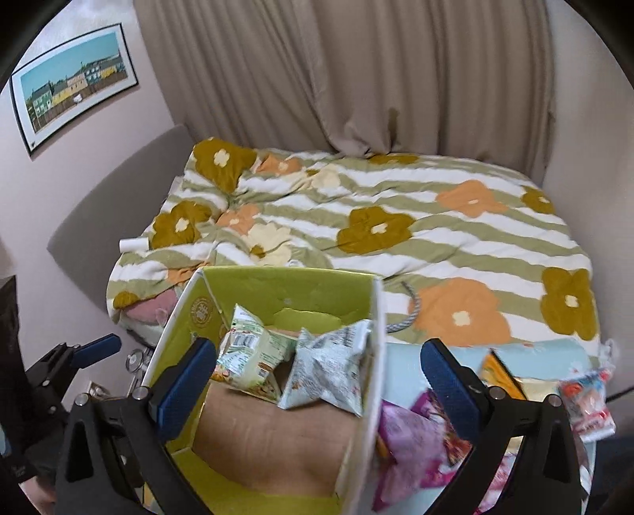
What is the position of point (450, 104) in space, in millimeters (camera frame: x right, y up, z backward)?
(660, 827, -862)

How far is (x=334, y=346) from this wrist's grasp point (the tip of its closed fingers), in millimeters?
137

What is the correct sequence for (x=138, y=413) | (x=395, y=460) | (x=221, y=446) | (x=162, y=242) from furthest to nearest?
(x=162, y=242), (x=221, y=446), (x=395, y=460), (x=138, y=413)

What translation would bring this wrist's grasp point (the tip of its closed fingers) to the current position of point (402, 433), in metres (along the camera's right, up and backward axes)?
(0.083, -0.124, -0.061)

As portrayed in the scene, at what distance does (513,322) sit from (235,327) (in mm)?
633

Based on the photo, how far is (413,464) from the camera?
165 millimetres

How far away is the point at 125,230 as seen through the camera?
874 mm

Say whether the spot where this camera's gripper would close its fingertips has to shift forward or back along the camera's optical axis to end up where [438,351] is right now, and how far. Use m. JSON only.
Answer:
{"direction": "back", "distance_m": 0.037}

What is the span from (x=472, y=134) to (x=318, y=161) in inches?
32.94

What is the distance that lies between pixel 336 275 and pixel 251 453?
27.0 centimetres

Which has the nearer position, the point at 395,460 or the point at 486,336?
the point at 395,460

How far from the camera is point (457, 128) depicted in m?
0.944

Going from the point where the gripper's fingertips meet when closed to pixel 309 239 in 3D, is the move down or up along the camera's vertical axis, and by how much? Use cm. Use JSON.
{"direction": "up", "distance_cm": 13.7}

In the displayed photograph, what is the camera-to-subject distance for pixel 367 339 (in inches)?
10.77

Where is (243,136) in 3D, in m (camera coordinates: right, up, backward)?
(-0.443, 0.807, -1.260)

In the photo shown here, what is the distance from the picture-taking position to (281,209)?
0.920 metres

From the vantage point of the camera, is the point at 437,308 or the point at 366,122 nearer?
the point at 437,308

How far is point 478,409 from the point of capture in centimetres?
5.7

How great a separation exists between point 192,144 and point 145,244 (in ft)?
2.671

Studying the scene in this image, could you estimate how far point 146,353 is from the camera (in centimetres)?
94.9

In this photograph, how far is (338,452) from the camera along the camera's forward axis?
0.804 feet

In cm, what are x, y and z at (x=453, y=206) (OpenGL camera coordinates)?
(48.5, 22.8, -75.0)

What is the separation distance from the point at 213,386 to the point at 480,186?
1062mm

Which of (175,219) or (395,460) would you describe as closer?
(395,460)

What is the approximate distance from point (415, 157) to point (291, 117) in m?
0.683

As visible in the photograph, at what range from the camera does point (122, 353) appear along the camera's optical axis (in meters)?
0.907

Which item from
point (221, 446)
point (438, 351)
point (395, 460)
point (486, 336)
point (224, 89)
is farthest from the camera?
point (224, 89)
